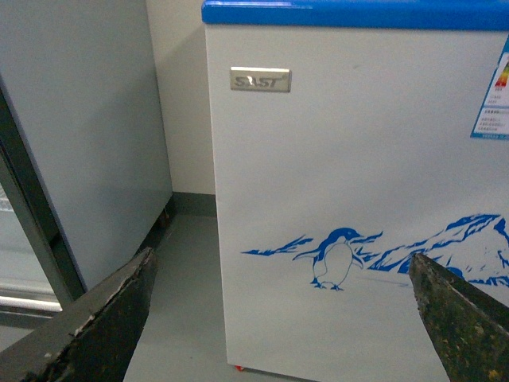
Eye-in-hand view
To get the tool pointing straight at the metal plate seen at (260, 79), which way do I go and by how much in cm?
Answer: 0.1 centimetres left, 0.4 centimetres up.
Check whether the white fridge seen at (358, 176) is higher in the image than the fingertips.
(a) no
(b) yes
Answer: b
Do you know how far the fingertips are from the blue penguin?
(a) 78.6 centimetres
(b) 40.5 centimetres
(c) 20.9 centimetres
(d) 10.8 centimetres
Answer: b
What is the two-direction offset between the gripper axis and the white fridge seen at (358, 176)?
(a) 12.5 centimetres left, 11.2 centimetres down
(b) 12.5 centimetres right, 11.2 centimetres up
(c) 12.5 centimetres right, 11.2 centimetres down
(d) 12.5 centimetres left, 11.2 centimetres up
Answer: c
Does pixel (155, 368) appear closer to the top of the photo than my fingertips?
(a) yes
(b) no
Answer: b
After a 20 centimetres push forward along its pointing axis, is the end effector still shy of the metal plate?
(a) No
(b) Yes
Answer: b
